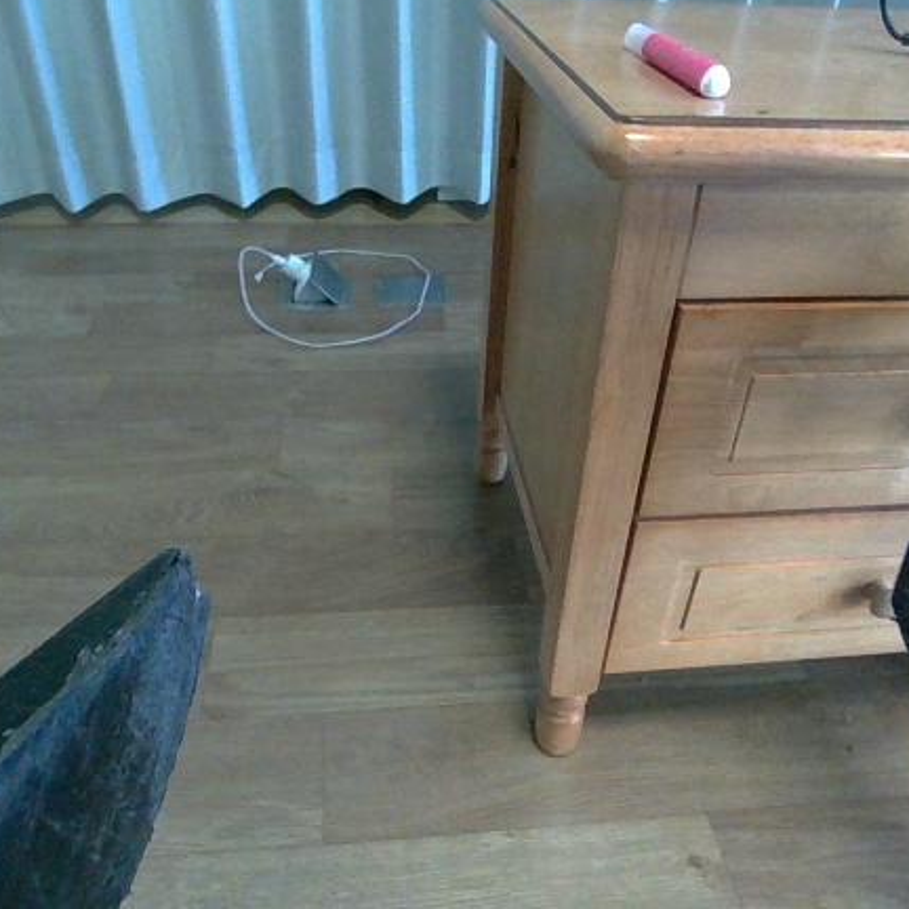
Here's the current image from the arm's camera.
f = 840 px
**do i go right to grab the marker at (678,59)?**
yes

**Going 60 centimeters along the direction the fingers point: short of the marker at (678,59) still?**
no

